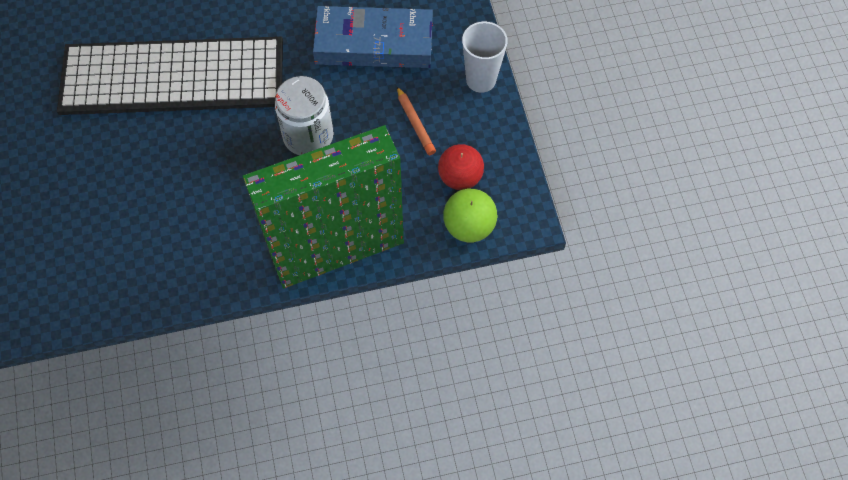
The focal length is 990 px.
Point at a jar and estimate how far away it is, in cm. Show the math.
Pixel: (303, 115)
Endpoints: (278, 120), (329, 107)
Apparent size = √((329 − 278)² + (120 − 107)²) = 53 px
Physical size ≈ 7.9 cm
Depth = focal length × physical size ÷ apparent size = 990 × 7.9 ÷ 53 = 147.6 cm
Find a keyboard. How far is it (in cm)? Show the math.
Pixel: (170, 75)
Endpoints: (61, 79), (282, 71)
Apparent size = √((282 − 61)² + (79 − 71)²) = 221 px
Physical size ≈ 35.6 cm
Depth = focal length × physical size ÷ apparent size = 990 × 35.6 ÷ 221 = 159.5 cm
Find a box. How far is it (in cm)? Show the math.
Pixel: (373, 37)
Endpoints: (315, 35), (431, 38)
Apparent size = √((431 − 315)² + (38 − 35)²) = 116 px
Physical size ≈ 18.9 cm
Depth = focal length × physical size ÷ apparent size = 990 × 18.9 ÷ 116 = 161.3 cm
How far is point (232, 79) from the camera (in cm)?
160.7
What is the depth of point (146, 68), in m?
1.612
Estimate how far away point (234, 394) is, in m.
2.025
